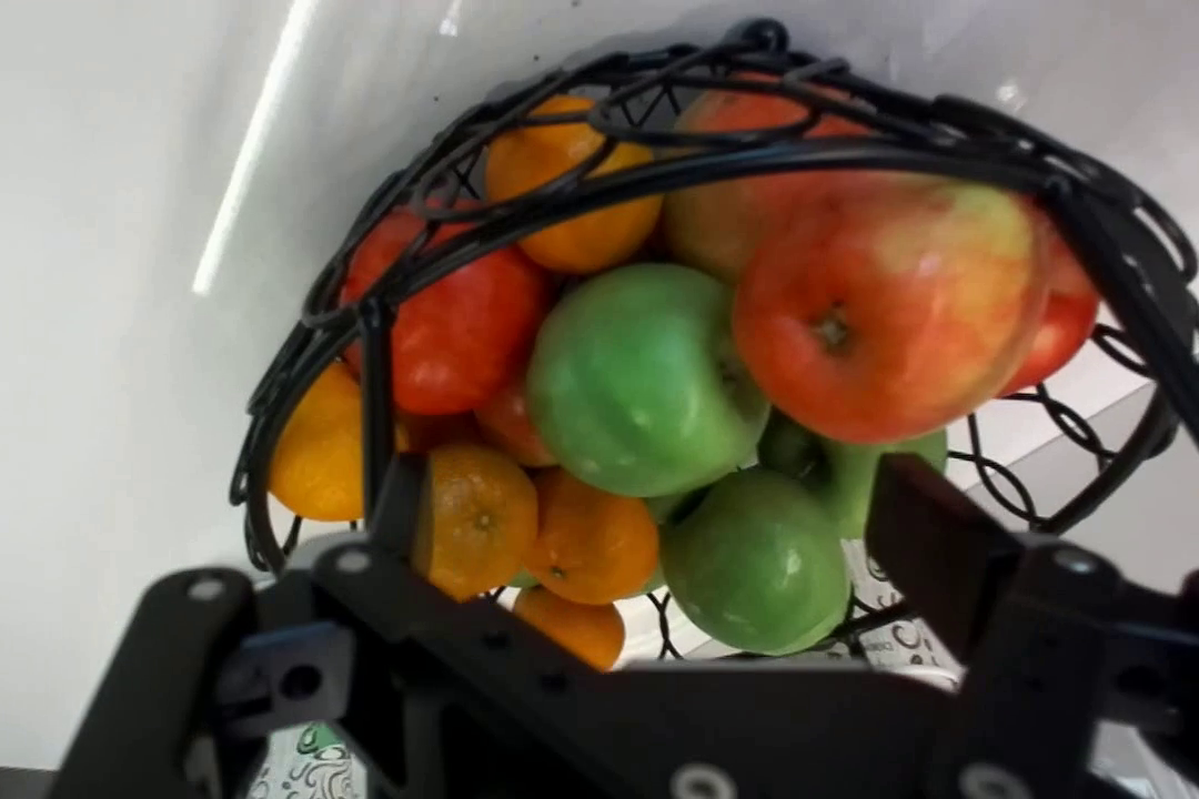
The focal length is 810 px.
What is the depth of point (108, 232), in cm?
29.7
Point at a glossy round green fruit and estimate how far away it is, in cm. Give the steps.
Location: (648, 376)
Endpoints: (602, 274), (678, 493)
Apparent size = sqrt((678 - 602)**2 + (493 - 274)**2) = 232 px
Real size ~ 6.8 cm
Depth = focal length * real size / apparent size = 810 * 6.8 / 232 = 23.7 cm
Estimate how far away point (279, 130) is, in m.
0.270
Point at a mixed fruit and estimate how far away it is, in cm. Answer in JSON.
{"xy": [595, 539], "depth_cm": 30.0}
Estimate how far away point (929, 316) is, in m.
0.176
